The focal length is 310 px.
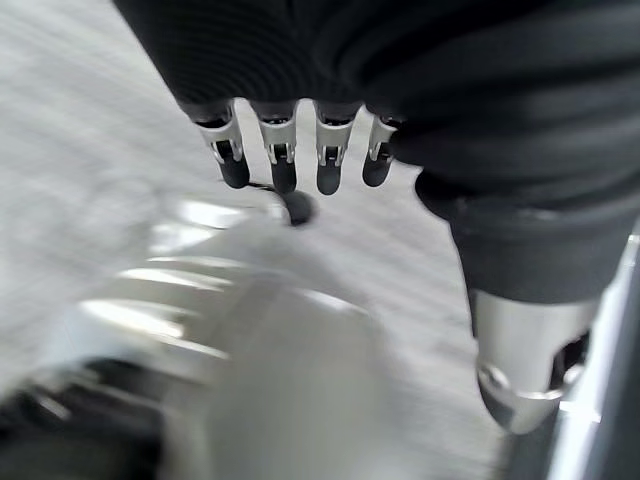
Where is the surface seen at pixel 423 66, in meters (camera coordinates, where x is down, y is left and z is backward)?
(-0.028, -0.014, -0.046)

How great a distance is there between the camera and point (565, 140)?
0.132ft

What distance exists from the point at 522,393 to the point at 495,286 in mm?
29

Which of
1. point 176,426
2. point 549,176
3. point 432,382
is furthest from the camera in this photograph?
point 432,382

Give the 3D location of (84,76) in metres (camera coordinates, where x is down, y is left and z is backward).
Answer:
(-0.310, 0.415, -0.530)

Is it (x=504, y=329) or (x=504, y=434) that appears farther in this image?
(x=504, y=434)

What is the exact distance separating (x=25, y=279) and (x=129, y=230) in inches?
6.79

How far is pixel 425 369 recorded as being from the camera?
0.676 meters

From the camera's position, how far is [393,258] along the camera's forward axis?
0.659 m

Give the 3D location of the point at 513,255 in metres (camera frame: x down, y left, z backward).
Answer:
(0.000, -0.031, -0.052)

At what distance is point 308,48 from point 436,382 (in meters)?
0.739

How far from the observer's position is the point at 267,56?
6.7 centimetres

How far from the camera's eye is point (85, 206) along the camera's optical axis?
526 millimetres

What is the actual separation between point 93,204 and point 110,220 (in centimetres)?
3.7

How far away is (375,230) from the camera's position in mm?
650

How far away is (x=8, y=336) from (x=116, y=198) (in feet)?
0.905

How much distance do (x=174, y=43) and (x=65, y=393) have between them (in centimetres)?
22.3

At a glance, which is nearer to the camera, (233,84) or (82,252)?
(233,84)

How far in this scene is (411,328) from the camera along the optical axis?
66.8 cm

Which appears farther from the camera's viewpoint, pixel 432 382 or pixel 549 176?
pixel 432 382

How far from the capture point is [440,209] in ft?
0.198

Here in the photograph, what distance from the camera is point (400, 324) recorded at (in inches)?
26.01

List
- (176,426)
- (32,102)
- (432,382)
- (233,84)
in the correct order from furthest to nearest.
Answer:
(432,382) → (32,102) → (176,426) → (233,84)
